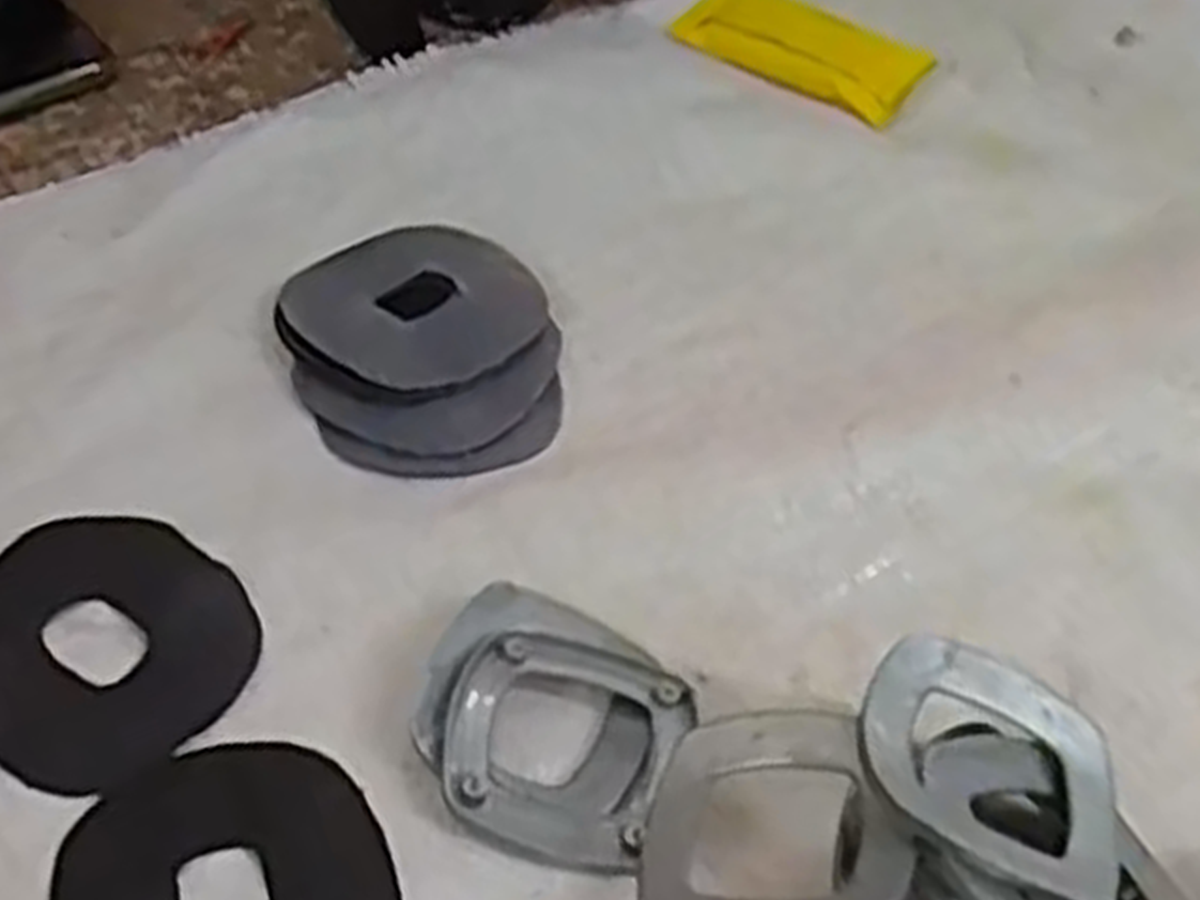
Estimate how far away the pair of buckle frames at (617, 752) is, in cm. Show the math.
Edges: (426, 677), (661, 775)
True size ≈ 6.4 cm
Size in the image = √((661 - 426)² + (775 - 677)²) = 255 px
Focal length ≈ 1460 px
Depth = focal length × true size / size in the image = 1460 × 6.4 / 255 = 36.6 cm
